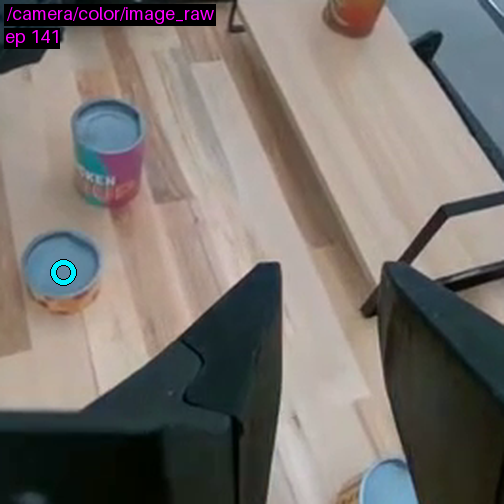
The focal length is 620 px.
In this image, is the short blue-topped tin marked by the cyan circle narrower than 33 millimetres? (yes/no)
no
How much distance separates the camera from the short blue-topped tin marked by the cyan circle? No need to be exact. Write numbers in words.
five hundred fifteen millimetres
